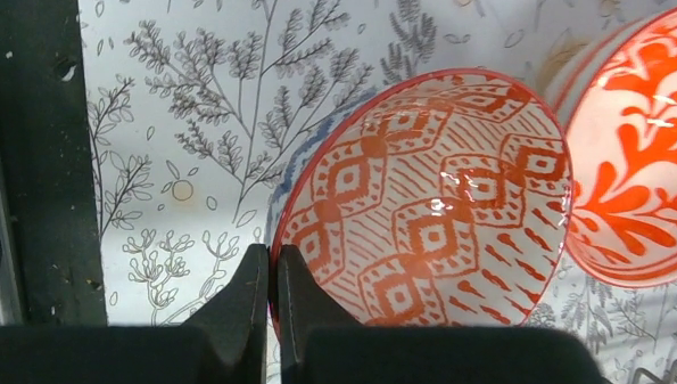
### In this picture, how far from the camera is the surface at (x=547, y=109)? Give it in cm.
The camera is 16.9cm from the surface at (x=547, y=109).

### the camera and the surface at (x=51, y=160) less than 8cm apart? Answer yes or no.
No.

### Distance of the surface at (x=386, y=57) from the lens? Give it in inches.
Somewhere near 8.5in.

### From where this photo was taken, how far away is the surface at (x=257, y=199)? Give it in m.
0.216m or so.

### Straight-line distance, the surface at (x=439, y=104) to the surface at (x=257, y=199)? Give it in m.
roughly 0.089m

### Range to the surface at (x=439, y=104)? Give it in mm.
Estimated at 176mm.

